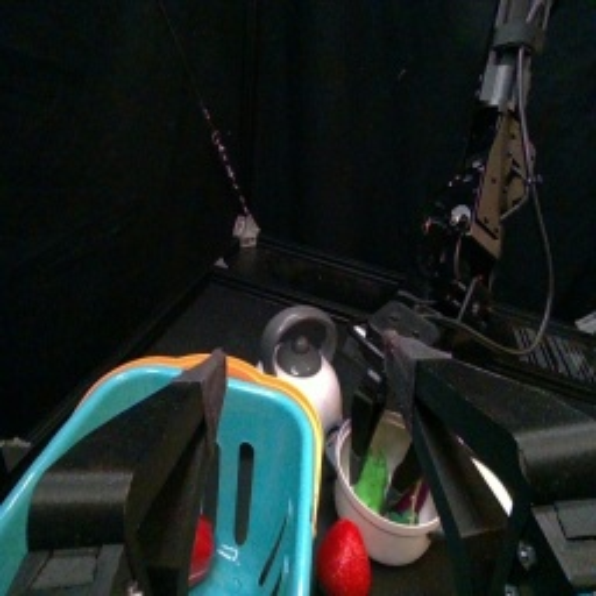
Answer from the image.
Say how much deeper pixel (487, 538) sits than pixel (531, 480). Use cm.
2.9 cm
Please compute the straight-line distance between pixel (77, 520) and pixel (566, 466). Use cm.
9.5 cm
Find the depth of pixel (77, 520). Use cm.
6.9 cm
